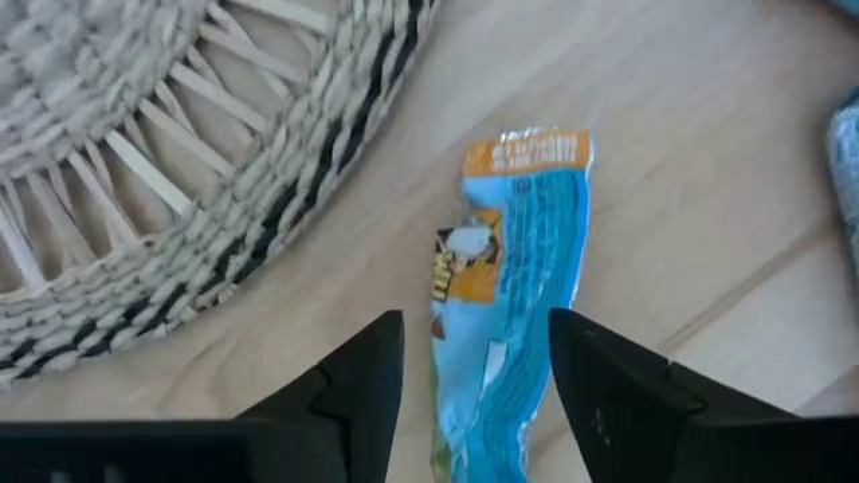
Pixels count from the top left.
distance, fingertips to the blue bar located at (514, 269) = 2.5 centimetres
